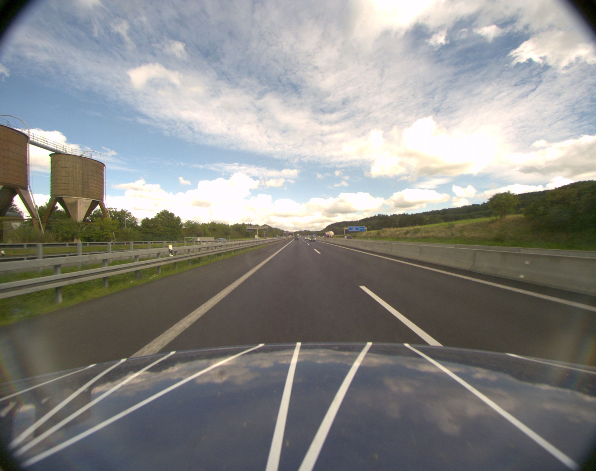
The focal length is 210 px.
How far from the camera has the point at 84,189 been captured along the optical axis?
3463 cm

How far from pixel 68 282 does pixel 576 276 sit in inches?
495

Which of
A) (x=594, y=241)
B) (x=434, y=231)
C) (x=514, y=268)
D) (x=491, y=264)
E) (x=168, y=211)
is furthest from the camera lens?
(x=168, y=211)

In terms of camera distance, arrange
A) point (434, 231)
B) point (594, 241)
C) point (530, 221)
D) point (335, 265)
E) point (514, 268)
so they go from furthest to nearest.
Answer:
point (434, 231), point (530, 221), point (594, 241), point (335, 265), point (514, 268)

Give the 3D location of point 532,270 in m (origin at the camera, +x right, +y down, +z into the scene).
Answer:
(6.55, 0.92, 5.87)

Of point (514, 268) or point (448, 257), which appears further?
point (448, 257)

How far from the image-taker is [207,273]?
10017mm

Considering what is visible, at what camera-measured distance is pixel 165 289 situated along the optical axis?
7106 mm

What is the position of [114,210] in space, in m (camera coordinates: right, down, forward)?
(-50.00, -7.38, 56.62)

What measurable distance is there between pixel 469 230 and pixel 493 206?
4530mm

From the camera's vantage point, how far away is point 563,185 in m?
23.7

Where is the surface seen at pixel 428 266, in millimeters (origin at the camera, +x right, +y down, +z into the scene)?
(6101, 1357, 9918)

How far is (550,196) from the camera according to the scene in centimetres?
2238

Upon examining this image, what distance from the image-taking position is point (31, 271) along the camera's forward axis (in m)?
4.89

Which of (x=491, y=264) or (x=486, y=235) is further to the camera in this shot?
(x=486, y=235)

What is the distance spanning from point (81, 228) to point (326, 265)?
3084 cm

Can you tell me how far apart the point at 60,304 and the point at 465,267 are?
43.1ft

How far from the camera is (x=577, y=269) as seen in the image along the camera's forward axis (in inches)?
195

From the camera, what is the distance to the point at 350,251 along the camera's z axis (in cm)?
1948

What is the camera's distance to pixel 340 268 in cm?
1023

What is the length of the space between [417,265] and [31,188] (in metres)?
45.9

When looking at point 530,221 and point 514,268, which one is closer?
point 514,268

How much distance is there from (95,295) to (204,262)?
8.22 metres
